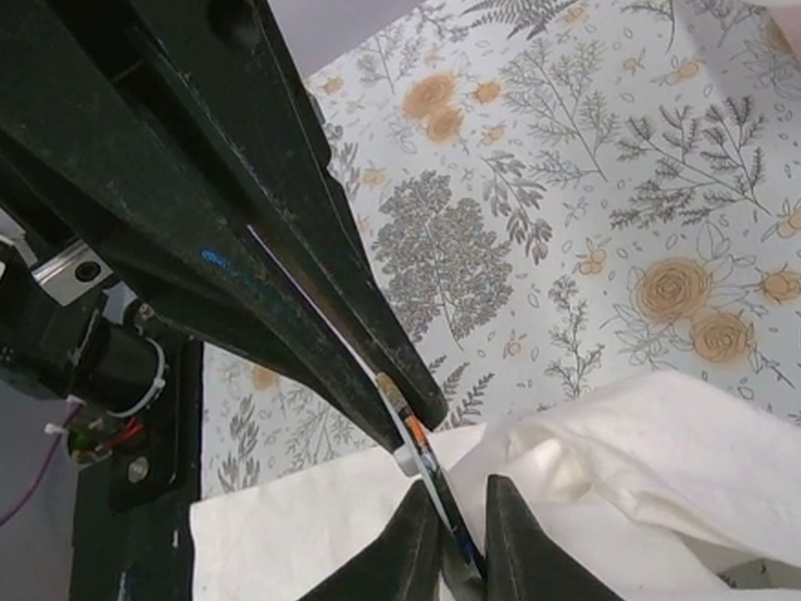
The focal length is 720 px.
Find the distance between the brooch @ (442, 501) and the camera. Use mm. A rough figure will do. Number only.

126

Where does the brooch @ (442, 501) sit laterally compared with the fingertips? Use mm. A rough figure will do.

4 left

